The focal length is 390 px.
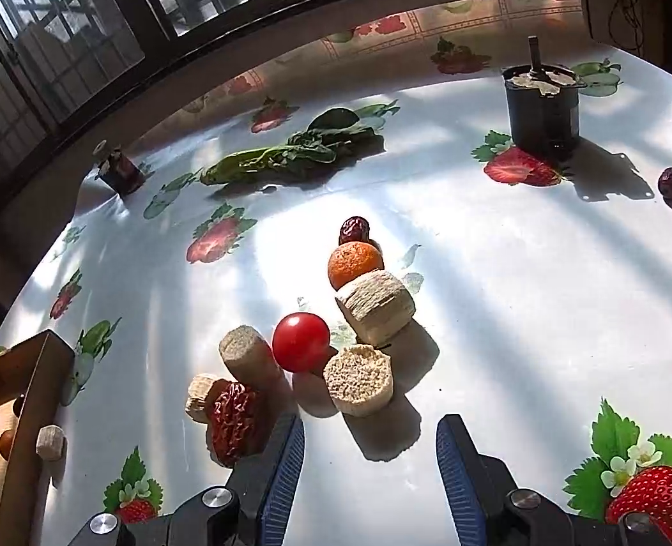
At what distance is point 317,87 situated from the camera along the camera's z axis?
1.709ft

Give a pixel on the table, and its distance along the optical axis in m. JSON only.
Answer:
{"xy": [533, 327], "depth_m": 0.175}

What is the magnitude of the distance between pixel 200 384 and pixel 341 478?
8.9 centimetres

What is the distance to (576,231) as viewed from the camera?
0.671 ft

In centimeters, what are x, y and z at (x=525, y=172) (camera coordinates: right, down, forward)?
(13.6, -7.7, 25.8)

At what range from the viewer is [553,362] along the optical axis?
0.158 metres

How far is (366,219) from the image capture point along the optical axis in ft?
0.925

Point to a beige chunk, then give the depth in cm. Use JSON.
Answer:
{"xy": [359, 379], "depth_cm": 16.9}

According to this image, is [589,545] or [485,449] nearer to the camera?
[589,545]

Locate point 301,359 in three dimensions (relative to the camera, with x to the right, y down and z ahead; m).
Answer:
(-0.018, 0.044, 0.196)

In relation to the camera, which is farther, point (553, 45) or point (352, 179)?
point (553, 45)

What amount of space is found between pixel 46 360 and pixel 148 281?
12.9 cm

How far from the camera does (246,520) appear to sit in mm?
67

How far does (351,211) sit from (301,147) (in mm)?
101

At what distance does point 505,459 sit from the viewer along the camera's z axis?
138 millimetres

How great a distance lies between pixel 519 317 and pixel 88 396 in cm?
32.5

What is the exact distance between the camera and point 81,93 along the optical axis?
133.6 centimetres

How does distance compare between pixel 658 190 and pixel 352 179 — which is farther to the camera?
pixel 352 179

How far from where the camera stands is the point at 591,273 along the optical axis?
0.181m
